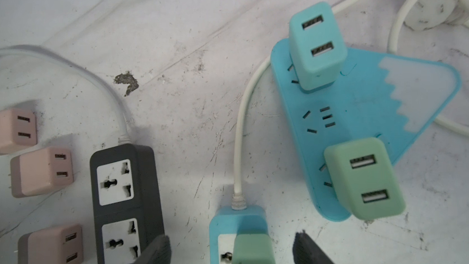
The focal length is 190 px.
To be in the horizontal centre of the wrist-camera image, the green block adapter at pixel (364, 181) would need to be nudged to the left.
For the green block adapter at pixel (364, 181) versus the blue power strip at pixel (388, 94) in the camera frame, the vertical direction is down.
Best lateral move for the gripper to line up with the teal plug at pixel (318, 48): right.
